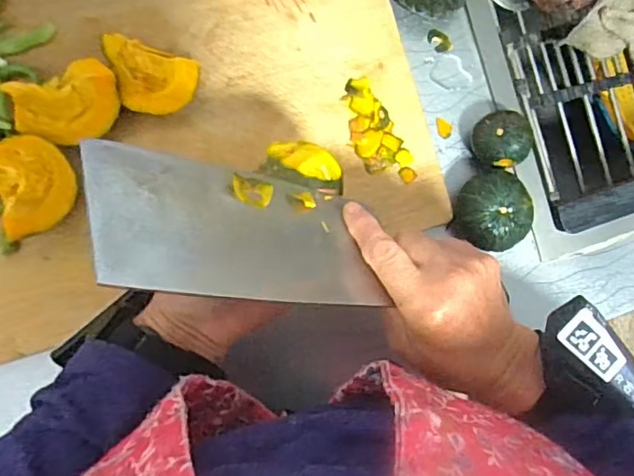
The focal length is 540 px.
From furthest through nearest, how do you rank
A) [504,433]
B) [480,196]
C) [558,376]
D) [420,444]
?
[480,196] > [558,376] > [504,433] > [420,444]

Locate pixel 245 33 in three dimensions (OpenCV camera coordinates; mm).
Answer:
(-57, -175, 487)

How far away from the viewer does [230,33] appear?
19.20 inches

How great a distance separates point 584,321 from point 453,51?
328mm

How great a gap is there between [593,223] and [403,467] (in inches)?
16.22

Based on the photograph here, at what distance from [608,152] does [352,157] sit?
327 millimetres

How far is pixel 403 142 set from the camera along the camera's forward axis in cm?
48.4

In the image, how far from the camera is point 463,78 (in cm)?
50.8

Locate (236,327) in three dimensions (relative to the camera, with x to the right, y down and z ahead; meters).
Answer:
(-0.046, 0.056, 0.360)

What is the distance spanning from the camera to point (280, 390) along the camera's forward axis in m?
0.49

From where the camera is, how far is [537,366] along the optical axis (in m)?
0.31

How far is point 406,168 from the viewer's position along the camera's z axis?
0.49m

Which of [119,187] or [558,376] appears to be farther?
[558,376]

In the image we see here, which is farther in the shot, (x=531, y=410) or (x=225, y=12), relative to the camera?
(x=225, y=12)

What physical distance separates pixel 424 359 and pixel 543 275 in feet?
0.82

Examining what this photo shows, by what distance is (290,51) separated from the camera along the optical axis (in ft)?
1.60

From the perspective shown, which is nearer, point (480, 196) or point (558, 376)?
point (558, 376)

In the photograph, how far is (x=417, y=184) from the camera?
48.4 centimetres

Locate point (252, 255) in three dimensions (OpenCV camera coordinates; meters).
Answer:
(-0.028, 0.008, 0.274)

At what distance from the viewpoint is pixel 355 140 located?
0.48 m

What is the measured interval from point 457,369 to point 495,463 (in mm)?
105

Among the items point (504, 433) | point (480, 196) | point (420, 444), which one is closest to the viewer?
point (420, 444)

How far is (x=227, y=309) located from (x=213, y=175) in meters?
0.09
